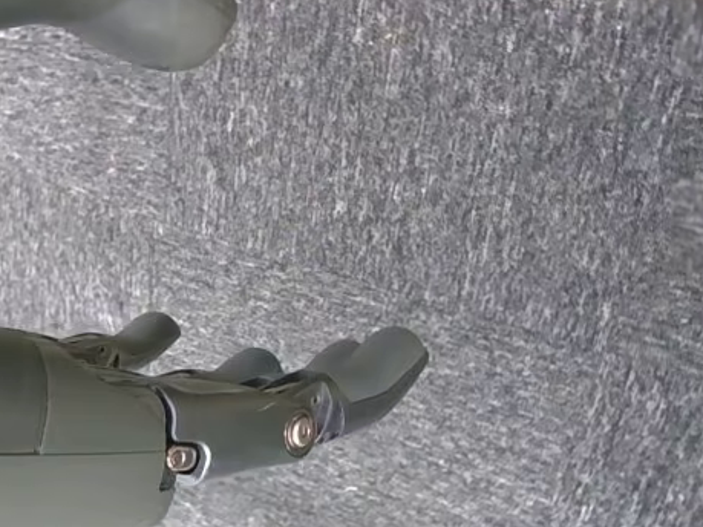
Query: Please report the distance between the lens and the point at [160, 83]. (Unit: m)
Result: Around 0.554 m
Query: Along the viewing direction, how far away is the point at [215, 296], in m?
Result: Around 0.589 m
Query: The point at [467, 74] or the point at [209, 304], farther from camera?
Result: The point at [209, 304]
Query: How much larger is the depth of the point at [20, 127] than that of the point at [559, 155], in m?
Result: Around 0.137 m
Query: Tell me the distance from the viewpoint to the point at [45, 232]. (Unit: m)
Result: Around 0.633 m
